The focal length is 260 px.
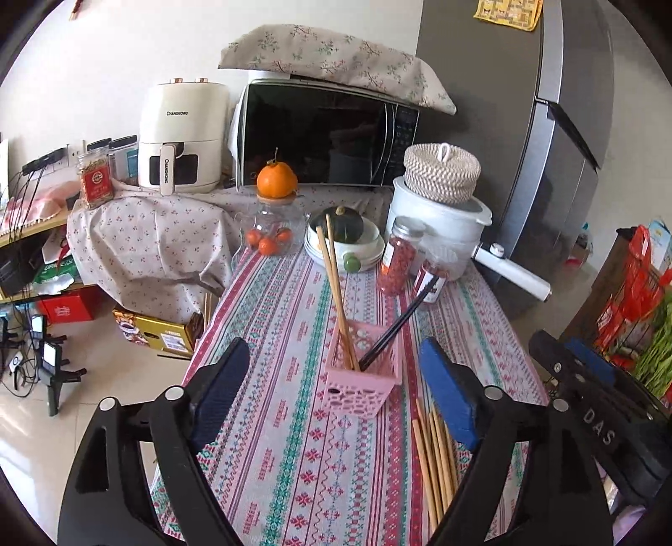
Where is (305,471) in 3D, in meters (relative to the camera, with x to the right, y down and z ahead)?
(-0.033, 0.214, 0.222)

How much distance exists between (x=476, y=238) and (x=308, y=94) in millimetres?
477

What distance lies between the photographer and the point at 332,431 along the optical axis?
269 mm

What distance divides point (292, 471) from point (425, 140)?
3.180 feet

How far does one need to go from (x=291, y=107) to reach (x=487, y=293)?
0.622m

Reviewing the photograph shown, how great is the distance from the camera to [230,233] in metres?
0.599

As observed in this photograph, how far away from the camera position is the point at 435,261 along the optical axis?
16.44 inches

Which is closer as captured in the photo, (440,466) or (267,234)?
(440,466)

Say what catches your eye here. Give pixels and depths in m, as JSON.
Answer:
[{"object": "pink plastic basket", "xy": [362, 380], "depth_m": 0.239}, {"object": "orange", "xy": [276, 181], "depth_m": 0.462}, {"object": "green squash", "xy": [345, 239], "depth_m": 0.502}, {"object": "woven lid", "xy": [441, 197], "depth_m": 0.445}, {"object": "patterned tablecloth", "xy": [286, 441], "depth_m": 0.249}]

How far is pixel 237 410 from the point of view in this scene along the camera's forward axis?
0.269 metres

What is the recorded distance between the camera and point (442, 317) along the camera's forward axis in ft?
1.532

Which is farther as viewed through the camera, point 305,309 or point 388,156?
point 388,156

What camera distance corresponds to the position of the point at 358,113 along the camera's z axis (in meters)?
0.532

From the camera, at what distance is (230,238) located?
1.985 ft

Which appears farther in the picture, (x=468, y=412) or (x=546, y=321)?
(x=546, y=321)

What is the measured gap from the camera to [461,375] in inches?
3.36

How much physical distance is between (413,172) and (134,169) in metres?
0.694

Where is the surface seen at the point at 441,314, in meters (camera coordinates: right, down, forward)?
(0.206, 0.078, 0.474)
